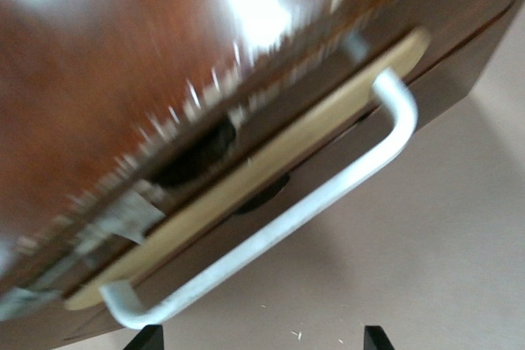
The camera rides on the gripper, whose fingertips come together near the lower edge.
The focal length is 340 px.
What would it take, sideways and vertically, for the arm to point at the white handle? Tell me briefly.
6.6 cm left and 2.0 cm up.
